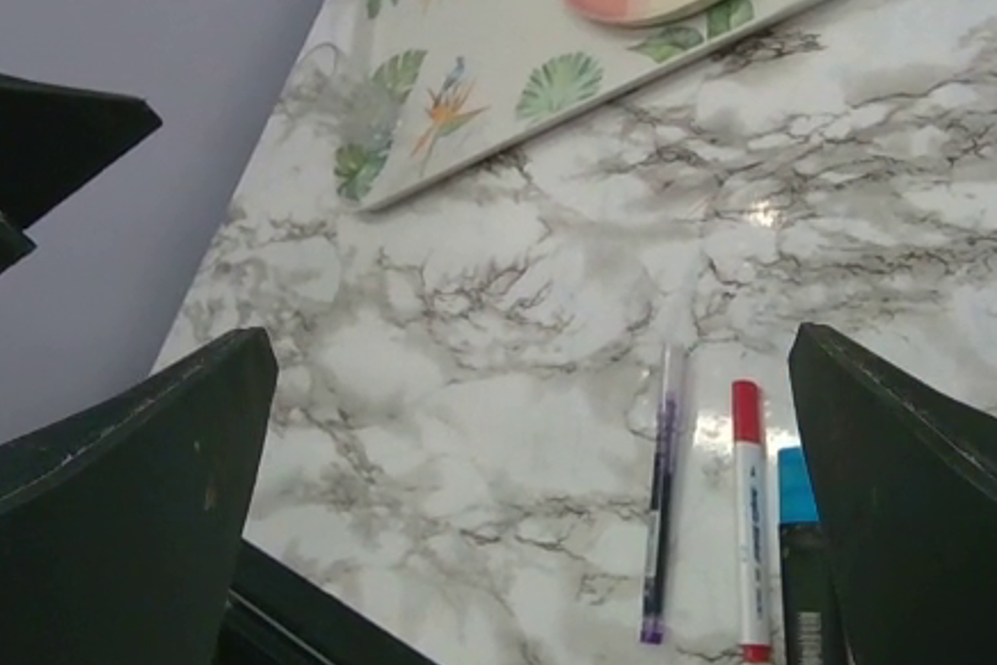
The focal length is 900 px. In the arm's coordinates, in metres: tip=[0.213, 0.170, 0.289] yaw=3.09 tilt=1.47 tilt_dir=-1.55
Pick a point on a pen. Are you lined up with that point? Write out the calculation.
Pen: pixel (751, 490)
Spot straight below the gripper: (980, 605)
Gap right in the image ≈ -0.085 m
Gap up in the image ≈ 0.058 m
Image right, in the arm's axes = (cos(yaw), sin(yaw)) = (cos(3.09), sin(3.09)) = (-0.999, 0.052)
Image up, in the arm's axes = (-sin(yaw), cos(yaw)) = (-0.052, -0.999)
Move = gap right * image right + gap up * image up = -0.085 * (-0.999, 0.052) + 0.058 * (-0.052, -0.999) = (0.082, -0.062) m
Goal = tip + move = (0.213, 0.170) + (0.082, -0.062) = (0.295, 0.108) m
Length of the move = sqrt(0.082^2 + (-0.062)^2) = 0.103 m
Lined up (within 0.02 m)? 0.103 >= 0.02, so no
